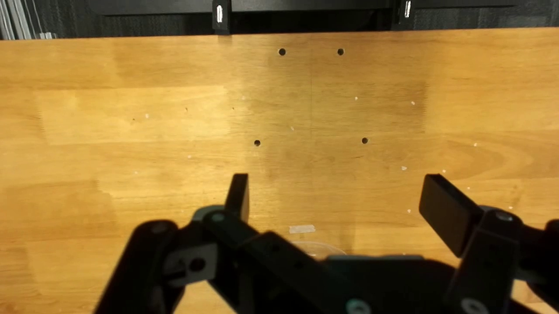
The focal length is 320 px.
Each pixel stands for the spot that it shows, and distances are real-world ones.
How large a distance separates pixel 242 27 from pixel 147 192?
0.29 m

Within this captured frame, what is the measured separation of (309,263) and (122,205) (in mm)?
490

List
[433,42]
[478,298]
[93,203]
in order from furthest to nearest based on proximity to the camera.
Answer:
[93,203], [433,42], [478,298]

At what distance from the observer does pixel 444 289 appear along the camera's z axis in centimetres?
8.4

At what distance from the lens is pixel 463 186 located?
1.611 ft

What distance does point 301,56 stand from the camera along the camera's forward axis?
1.477 ft

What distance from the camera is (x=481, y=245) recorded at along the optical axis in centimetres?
9.2

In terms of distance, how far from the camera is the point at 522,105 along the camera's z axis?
46.4cm

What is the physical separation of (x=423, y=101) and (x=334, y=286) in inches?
17.75

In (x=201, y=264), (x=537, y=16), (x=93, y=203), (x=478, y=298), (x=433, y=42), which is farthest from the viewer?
(x=537, y=16)

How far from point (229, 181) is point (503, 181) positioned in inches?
16.52

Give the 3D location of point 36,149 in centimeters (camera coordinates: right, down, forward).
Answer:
(-36.6, -1.4, 48.2)

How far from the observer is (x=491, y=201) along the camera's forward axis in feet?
1.64

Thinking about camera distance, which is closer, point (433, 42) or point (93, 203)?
point (433, 42)

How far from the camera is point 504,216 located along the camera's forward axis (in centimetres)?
11.5

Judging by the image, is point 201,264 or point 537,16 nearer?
point 201,264

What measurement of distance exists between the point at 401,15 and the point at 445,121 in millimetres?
163

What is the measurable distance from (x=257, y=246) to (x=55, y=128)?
50.9cm

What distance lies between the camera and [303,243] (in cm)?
51.6

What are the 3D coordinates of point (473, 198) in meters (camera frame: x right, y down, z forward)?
(0.299, 0.062, 0.496)

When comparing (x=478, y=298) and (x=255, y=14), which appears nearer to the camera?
(x=478, y=298)

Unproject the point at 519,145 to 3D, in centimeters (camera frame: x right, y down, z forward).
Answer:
(35.6, -2.0, 47.7)

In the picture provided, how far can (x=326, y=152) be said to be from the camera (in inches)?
18.92
